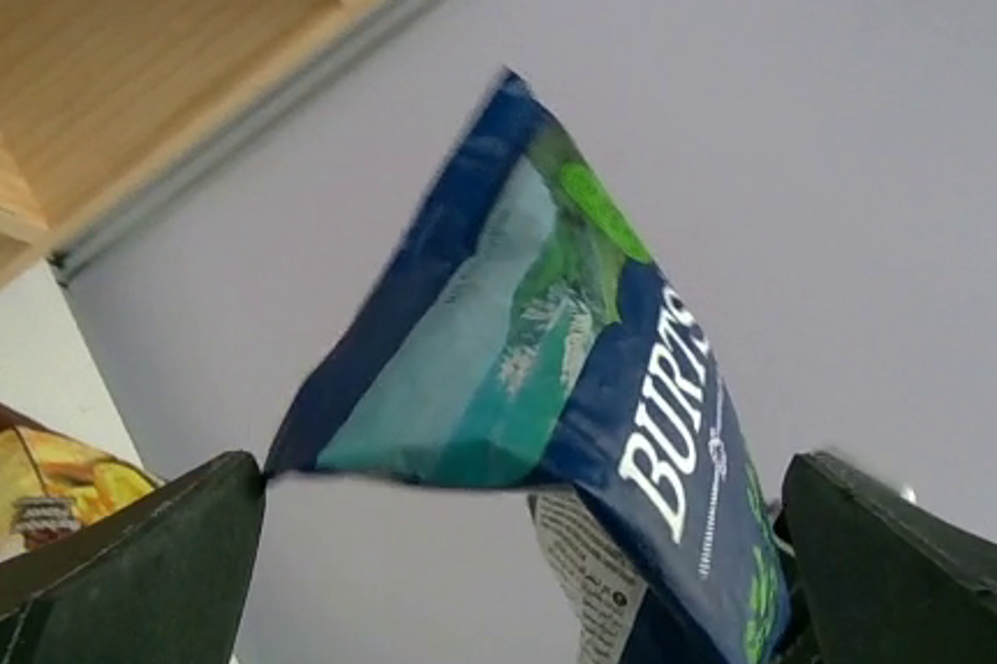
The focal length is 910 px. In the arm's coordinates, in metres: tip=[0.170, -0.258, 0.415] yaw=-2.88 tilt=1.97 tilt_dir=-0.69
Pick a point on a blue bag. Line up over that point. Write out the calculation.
Blue bag: pixel (521, 352)
Spot straight below the gripper: (531, 483)
Gap right in the image ~ -0.019 m
Gap up in the image ~ -0.005 m, after correcting for the viewing angle (in raw pixels, the point is above the landing spot)
Image right, in the arm's axes = (cos(yaw), sin(yaw)) = (cos(-2.88), sin(-2.88)) = (-0.966, -0.259)
Image up, in the arm's axes = (-sin(yaw), cos(yaw)) = (0.259, -0.966)
Move = gap right * image right + gap up * image up = -0.019 * (-0.966, -0.259) + (-0.005) * (0.259, -0.966) = (0.017, 0.010) m
New position = tip + move = (0.170, -0.258) + (0.017, 0.010) = (0.187, -0.248) m
Length of the move = sqrt(0.017**2 + 0.010**2) = 0.01972 m
Already lined up (within 0.02 m)? 0.01972 < 0.02, so yes
